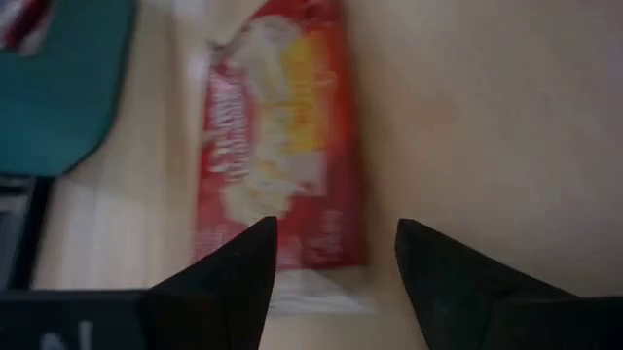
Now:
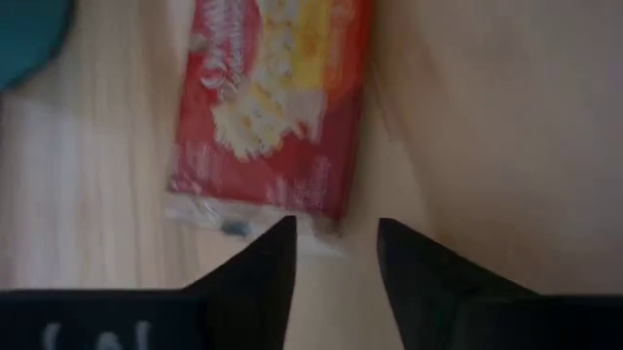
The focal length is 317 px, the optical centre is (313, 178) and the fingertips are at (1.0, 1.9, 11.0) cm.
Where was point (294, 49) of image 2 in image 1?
[289, 121]
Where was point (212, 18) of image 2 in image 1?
[218, 116]
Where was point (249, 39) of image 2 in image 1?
[250, 124]
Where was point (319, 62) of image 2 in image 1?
[313, 127]
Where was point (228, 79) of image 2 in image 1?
[235, 161]
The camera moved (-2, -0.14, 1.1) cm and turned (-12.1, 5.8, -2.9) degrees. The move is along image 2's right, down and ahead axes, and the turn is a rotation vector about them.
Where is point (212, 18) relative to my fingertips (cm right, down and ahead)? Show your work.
Same point in image 1: (218, 116)
Lens distortion: small
Without the rotation = (218, 116) rotated by (12.1, -5.8, 2.9) degrees = (179, 32)
Parallax in x = 179 - 212 = -33 px
Pixels from centre = 179 - 313 = -134 px
Depth = (focal length × move right - pixels from centre × move ahead) / parallax = (317 × (-2) - (-134) × 1.1) / (-33) = (-634 - (-147.4)) / (-33) = -486.6 / (-33) = 14.7 cm
Right of the camera = (x - centre x) × depth / focal length = (212 - 313) × 14.7 / 317 = -4.7 cm
Down from the camera = (y - centre y) × depth / focal length = (18 - 178) × 14.7 / 317 = -7.4 cm
From the fingertips = (right, down, depth) - fingertips = (-4.7, -7.4, 14.7) - (1.0, 1.9, 11.0) = (-5.7, -9.3, 3.7) cm
Between the fingers? no
